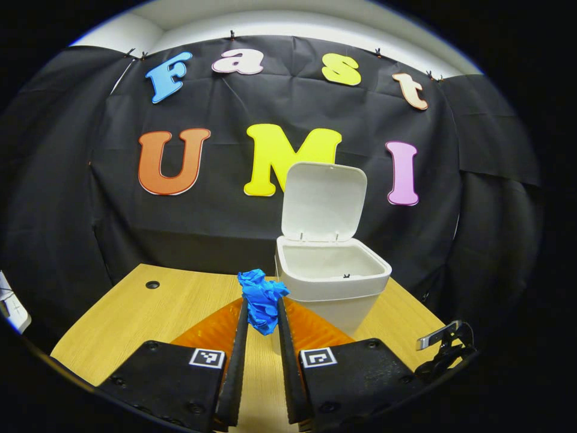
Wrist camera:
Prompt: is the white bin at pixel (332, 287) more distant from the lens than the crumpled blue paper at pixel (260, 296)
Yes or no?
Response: Yes.

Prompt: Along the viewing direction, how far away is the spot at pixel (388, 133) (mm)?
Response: About 659 mm.

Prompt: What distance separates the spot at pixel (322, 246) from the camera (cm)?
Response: About 43.2 cm.

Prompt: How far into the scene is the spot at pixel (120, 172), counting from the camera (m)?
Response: About 0.490 m.

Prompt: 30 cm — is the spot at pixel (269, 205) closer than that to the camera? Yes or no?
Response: No.

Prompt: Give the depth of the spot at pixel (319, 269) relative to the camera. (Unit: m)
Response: About 0.461 m.

